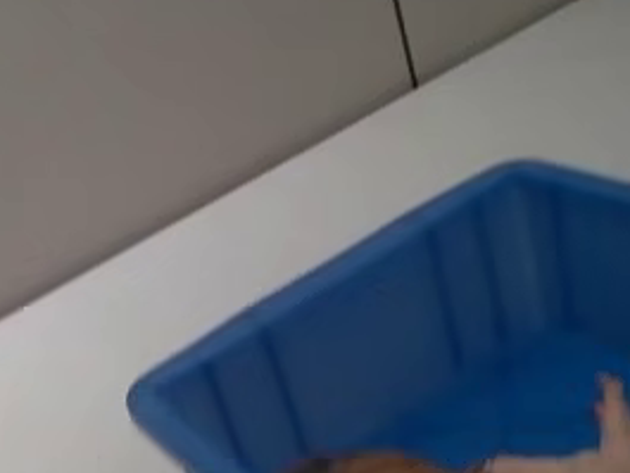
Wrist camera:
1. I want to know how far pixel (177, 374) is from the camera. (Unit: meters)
The range from the camera to pixel (177, 374) is 0.285 m.
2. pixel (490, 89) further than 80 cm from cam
no
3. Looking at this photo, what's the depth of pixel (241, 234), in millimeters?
From where the picture was taken, pixel (241, 234) is about 521 mm away.
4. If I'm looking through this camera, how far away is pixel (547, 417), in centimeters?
The range from the camera to pixel (547, 417) is 33.3 cm.
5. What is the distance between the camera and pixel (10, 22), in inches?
In this image, the depth of pixel (10, 22) is roughly 18.9 in.
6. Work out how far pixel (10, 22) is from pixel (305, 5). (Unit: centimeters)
Pixel (10, 22) and pixel (305, 5) are 19.3 cm apart.
